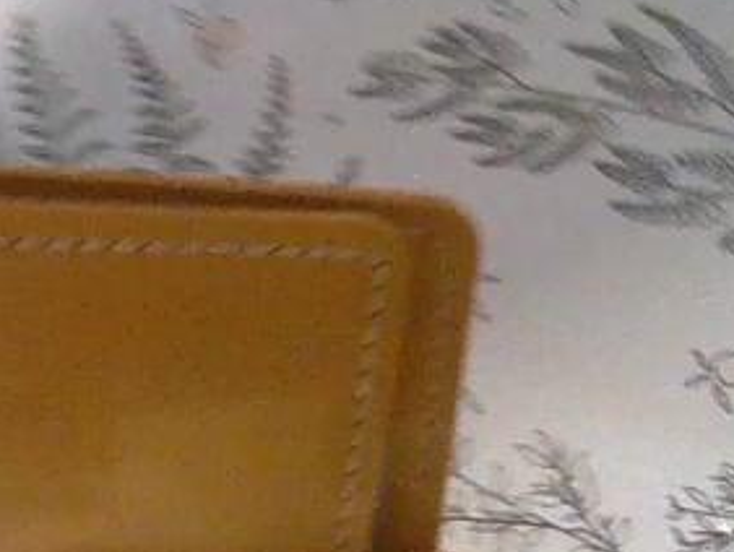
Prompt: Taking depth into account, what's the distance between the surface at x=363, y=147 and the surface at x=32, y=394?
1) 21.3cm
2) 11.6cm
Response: 2

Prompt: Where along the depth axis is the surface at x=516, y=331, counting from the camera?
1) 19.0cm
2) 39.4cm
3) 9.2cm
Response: 1

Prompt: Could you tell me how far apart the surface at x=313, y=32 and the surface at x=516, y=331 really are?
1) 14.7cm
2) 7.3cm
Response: 2

